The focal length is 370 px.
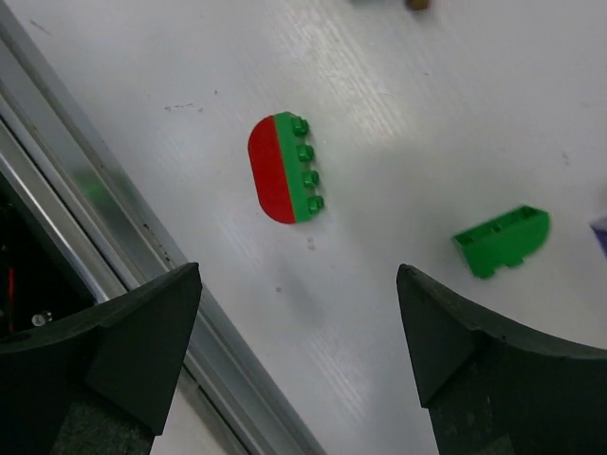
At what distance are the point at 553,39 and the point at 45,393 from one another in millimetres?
265

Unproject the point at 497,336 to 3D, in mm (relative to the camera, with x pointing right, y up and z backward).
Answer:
(38, -23, -77)

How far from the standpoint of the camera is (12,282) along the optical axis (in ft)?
0.92

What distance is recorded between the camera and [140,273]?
0.28 m

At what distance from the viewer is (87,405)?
0.08 metres

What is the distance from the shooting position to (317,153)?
0.781ft

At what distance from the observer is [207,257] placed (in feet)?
0.87

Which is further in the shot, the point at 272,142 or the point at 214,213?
the point at 214,213

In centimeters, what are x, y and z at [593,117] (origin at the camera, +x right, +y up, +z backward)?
(15.9, 6.1, -20.8)

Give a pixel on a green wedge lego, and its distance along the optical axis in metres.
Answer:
(502,240), 0.199 metres

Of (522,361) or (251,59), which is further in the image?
(251,59)

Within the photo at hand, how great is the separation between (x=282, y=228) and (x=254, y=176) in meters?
0.05

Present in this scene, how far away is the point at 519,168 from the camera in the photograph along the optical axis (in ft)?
0.72

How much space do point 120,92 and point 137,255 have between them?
0.12m

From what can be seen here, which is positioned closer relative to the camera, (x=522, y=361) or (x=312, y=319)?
(x=522, y=361)

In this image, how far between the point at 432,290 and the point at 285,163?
125 mm

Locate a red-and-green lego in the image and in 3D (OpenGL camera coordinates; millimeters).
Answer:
(283, 170), at (-16, 31, -213)

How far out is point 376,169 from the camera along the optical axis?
0.23 meters

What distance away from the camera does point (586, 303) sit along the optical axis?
22.6 centimetres
